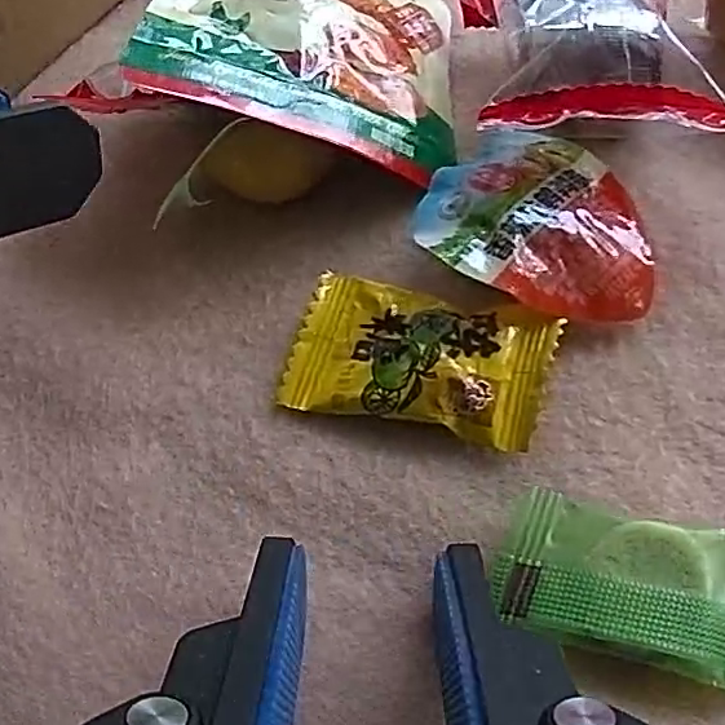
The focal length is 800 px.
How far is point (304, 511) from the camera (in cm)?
13.7
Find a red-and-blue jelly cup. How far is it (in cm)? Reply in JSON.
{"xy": [542, 226], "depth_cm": 13.8}
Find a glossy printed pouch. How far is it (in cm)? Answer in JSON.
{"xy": [309, 32], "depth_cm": 16.8}
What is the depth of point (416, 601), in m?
0.124
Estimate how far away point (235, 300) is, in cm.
16.6
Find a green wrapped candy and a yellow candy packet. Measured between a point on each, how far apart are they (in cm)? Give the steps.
Green wrapped candy: pixel (632, 601), depth ≈ 11.1 cm
Yellow candy packet: pixel (419, 362), depth ≈ 13.8 cm
Difference across the image ≈ 4.7 cm
Depth difference = 13.8 - 11.1 = 2.7 cm
Distance = sqrt(difference across the image^2 + depth difference^2) = sqrt(4.7^2 + 2.7^2) = 5.4 cm
